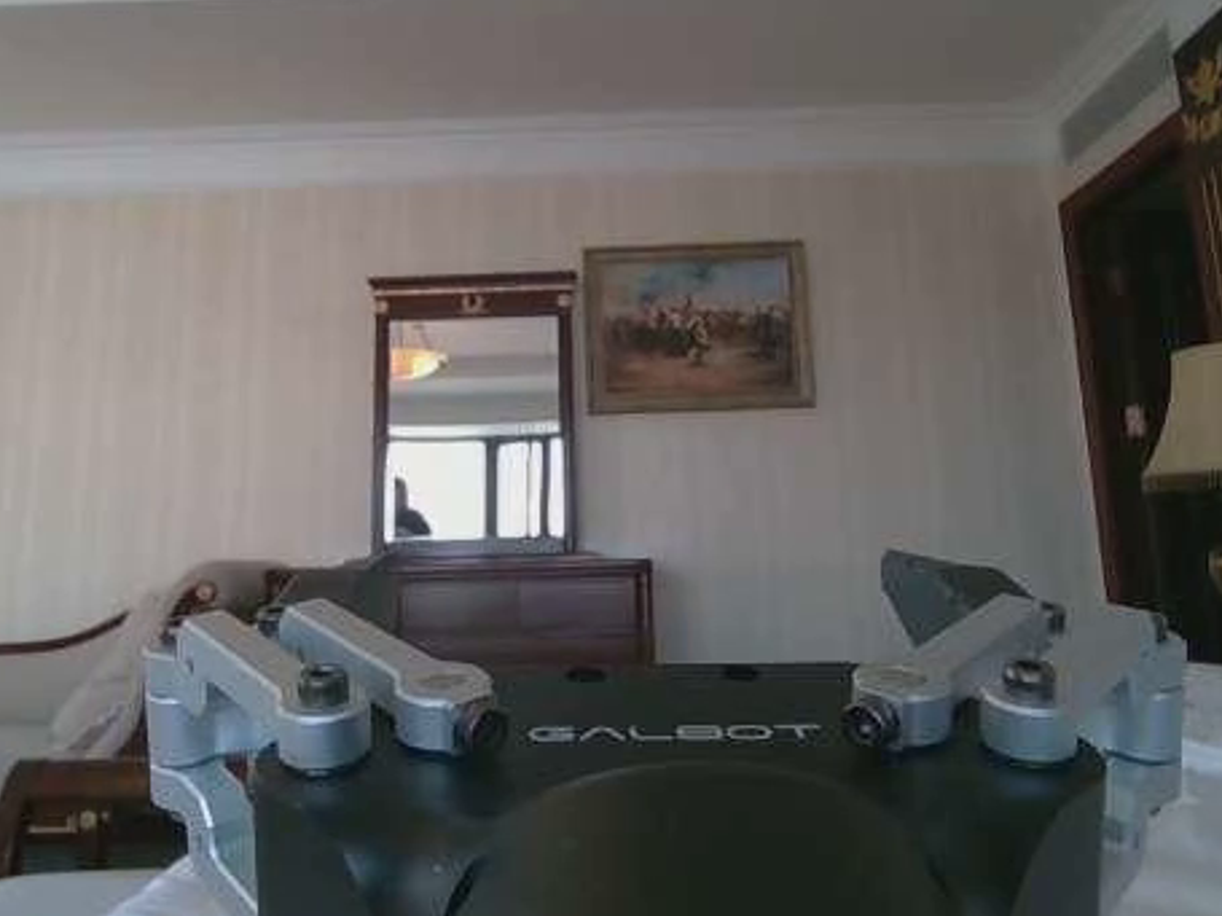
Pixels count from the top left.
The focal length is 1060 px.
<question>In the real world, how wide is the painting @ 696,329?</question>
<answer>78.9 cm</answer>
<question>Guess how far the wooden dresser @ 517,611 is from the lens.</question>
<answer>319.1 cm</answer>
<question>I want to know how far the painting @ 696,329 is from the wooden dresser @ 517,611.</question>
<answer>123.5 cm</answer>
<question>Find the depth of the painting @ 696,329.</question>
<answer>384.4 cm</answer>
